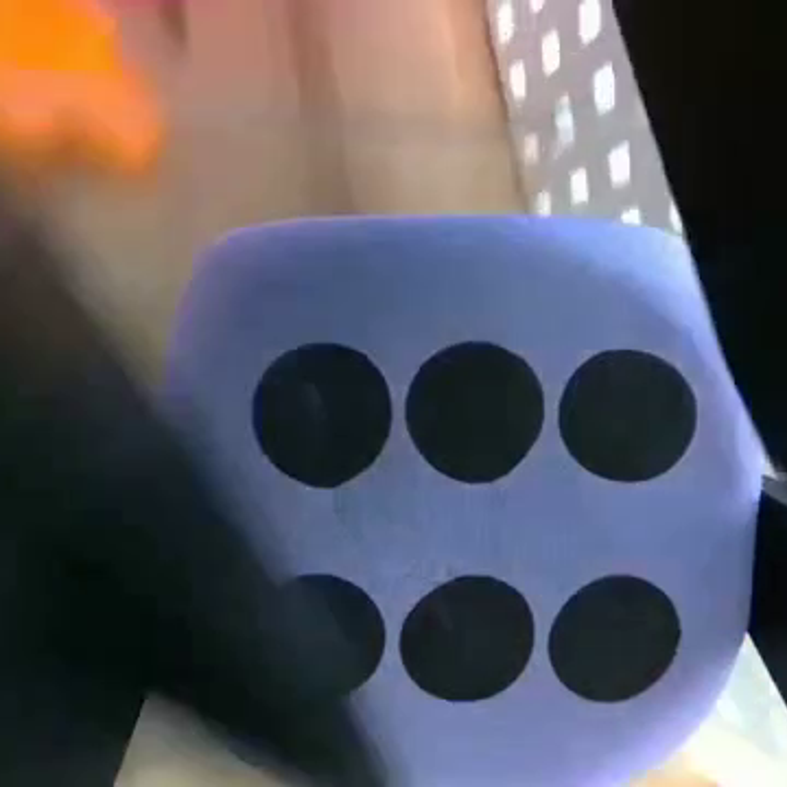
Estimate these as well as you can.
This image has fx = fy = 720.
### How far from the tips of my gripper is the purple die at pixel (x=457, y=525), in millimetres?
About 17 millimetres.

